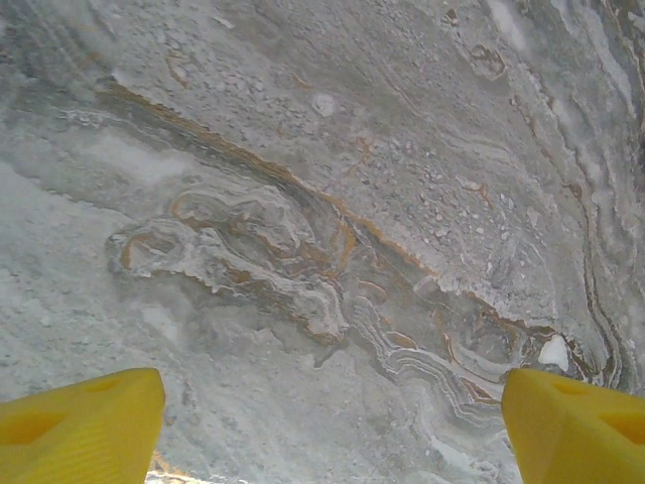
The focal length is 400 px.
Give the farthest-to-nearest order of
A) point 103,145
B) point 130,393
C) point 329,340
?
point 329,340 > point 103,145 > point 130,393

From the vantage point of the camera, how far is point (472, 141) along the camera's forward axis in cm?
20.1

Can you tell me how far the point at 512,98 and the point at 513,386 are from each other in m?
0.172

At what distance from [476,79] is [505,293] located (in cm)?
11.2

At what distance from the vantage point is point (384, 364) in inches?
7.29

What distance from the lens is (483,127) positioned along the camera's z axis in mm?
203

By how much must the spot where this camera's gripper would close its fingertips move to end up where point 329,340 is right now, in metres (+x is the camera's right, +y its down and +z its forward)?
(-0.001, 0.009, 0.085)

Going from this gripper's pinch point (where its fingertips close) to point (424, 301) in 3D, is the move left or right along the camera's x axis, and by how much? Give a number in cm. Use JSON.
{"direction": "right", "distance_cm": 4.6}

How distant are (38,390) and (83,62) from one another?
12.5 cm

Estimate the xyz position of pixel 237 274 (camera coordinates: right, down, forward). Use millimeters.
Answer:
(-38, 13, 166)

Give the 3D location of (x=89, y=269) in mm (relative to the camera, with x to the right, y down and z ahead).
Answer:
(-91, 10, 150)

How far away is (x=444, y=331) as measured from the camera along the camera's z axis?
0.195 meters

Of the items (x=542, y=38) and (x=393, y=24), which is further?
(x=542, y=38)

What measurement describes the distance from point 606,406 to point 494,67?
7.31 inches

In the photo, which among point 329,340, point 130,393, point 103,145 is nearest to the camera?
point 130,393

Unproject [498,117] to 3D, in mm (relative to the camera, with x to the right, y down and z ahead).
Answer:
(89, -65, 206)

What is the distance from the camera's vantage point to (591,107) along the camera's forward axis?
224 millimetres

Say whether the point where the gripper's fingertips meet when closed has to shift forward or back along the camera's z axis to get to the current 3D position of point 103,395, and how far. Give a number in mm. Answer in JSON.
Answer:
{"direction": "back", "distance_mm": 18}

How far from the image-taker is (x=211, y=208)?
164 mm

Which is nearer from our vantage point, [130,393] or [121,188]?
[130,393]

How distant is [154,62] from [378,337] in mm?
152

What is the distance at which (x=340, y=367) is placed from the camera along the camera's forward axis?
7.04 inches

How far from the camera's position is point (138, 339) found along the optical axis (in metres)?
0.155

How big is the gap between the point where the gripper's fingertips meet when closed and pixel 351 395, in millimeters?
94

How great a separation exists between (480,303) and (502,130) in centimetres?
9.1

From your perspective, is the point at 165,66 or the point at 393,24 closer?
the point at 165,66

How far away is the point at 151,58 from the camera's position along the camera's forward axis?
0.158 meters
